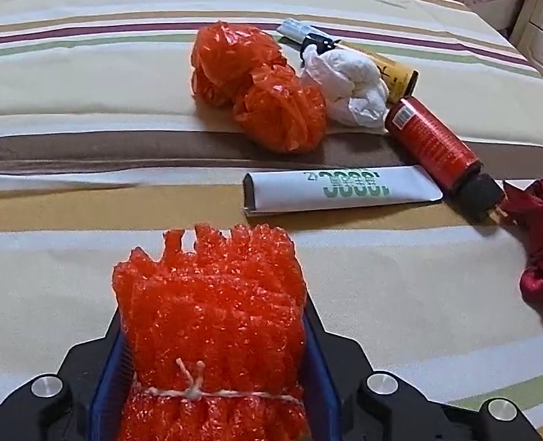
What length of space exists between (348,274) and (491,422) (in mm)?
92

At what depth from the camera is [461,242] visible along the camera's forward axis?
6.87 inches

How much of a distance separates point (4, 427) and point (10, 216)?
0.372 ft

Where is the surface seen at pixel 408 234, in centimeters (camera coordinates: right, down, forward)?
(5.9, 0.6, 17.2)

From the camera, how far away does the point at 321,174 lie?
16.7 centimetres

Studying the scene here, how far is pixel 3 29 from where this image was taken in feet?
0.785

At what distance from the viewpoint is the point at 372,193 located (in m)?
0.172

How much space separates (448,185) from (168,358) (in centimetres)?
15.2

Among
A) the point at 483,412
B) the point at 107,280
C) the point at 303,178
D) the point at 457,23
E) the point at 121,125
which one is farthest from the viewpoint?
the point at 457,23

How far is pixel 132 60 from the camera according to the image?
0.226m

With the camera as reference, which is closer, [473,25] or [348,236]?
[348,236]

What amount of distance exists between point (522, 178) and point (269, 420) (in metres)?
0.205

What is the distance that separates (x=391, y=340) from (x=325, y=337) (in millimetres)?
58

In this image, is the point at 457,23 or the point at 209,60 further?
the point at 457,23

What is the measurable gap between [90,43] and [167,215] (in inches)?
6.11

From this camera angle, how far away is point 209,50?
17.1 cm

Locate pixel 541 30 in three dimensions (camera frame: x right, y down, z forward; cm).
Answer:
(120.0, -78.0, 138.6)

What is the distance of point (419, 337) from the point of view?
0.144m

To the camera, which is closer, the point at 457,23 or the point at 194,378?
the point at 194,378

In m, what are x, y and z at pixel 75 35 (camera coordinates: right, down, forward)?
(-0.129, -0.125, 0.239)

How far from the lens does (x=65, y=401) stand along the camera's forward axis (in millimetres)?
68

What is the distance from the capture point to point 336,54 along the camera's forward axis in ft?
0.627

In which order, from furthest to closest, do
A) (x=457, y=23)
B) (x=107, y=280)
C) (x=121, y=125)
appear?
1. (x=457, y=23)
2. (x=121, y=125)
3. (x=107, y=280)
